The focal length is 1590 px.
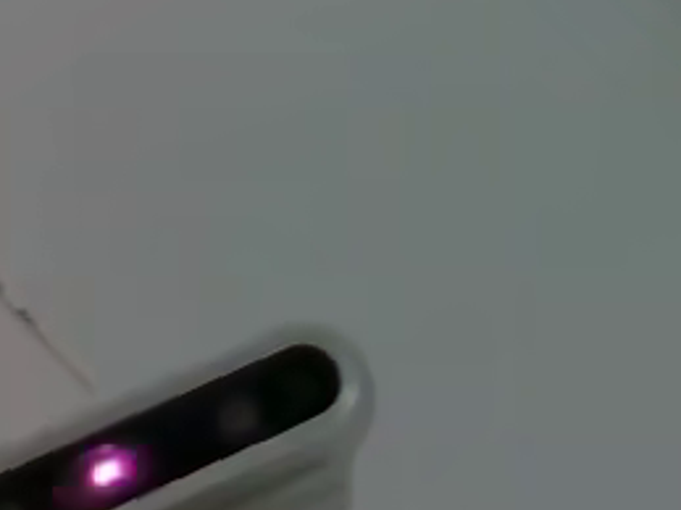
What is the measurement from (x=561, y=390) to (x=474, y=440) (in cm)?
4.8

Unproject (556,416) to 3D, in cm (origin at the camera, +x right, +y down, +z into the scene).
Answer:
(10.3, 7.8, 75.7)

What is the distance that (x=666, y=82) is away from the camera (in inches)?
30.07

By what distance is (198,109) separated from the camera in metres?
0.74

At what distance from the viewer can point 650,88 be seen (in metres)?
0.76

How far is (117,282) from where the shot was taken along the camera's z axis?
74.3 centimetres

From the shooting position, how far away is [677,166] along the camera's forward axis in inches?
30.06

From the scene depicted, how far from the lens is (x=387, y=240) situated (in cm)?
75.3

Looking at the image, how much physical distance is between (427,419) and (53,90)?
0.745ft

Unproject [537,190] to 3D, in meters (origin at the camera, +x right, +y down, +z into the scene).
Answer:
(0.094, -0.031, 0.759)

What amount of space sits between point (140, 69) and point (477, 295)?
0.614 feet

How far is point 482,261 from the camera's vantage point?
75.7 centimetres

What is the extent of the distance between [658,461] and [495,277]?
12.0 cm

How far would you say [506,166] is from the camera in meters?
0.76

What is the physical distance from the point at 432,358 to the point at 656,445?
11.7 cm

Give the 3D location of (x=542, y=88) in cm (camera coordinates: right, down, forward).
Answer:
(9.7, -8.1, 75.9)

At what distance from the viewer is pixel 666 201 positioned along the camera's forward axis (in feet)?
2.50

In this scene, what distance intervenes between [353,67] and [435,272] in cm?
10.4
